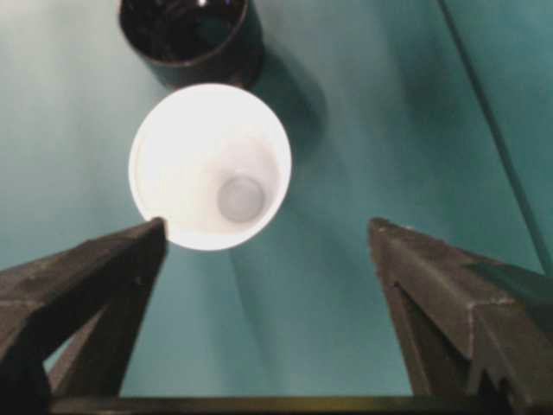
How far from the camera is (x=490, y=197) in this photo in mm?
308

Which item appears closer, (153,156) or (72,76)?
(153,156)

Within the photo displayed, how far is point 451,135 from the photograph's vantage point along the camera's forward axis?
317 millimetres

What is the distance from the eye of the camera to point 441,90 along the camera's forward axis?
32.3 centimetres

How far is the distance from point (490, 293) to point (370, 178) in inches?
9.87

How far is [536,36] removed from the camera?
323 mm

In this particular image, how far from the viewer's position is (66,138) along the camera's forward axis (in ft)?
1.143

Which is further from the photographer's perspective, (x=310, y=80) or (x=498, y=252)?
(x=310, y=80)

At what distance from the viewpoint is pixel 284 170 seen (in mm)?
251

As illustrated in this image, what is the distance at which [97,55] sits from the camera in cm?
35.7

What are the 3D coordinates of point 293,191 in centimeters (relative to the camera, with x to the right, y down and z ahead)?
(0.3, -2.5, 32.2)

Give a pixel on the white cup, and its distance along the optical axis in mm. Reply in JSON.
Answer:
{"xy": [209, 167], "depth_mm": 313}

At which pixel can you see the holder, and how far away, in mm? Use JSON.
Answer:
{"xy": [192, 39], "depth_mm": 337}

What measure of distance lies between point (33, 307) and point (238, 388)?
0.830 ft

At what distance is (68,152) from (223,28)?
0.127 metres

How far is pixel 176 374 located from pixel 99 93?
187 mm

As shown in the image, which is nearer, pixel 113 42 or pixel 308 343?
pixel 308 343

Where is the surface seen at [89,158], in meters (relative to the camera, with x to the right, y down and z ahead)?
(-0.126, -0.048, 0.343)

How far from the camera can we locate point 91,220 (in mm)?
336
